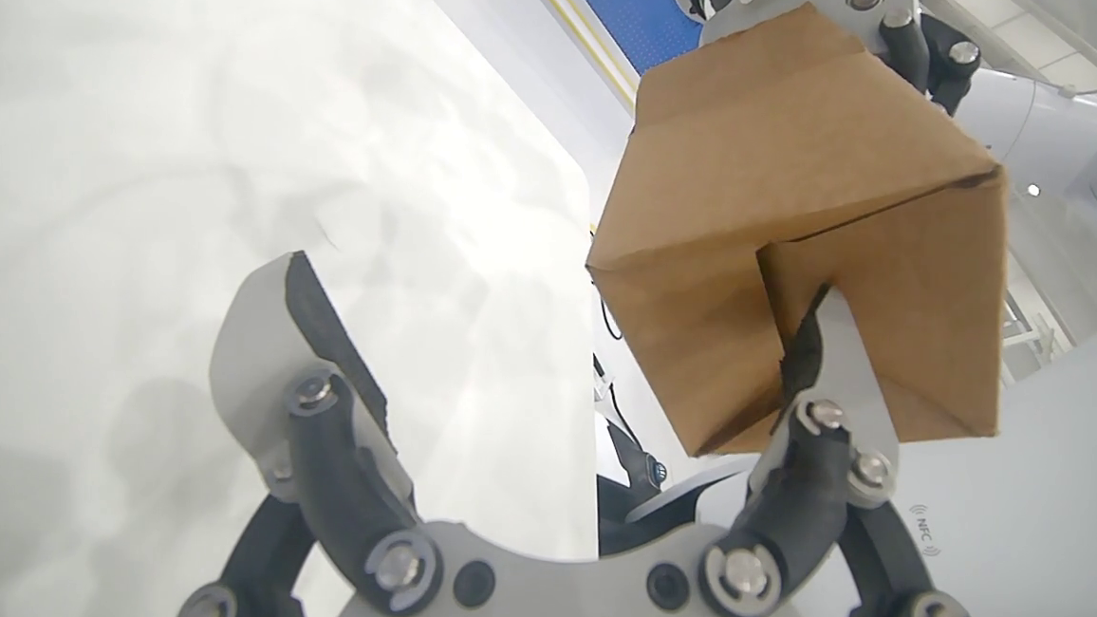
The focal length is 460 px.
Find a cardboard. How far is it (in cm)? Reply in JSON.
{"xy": [779, 164], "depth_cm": 10.4}
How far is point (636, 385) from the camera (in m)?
1.81
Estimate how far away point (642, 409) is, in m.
1.78
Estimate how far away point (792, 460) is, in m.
0.07
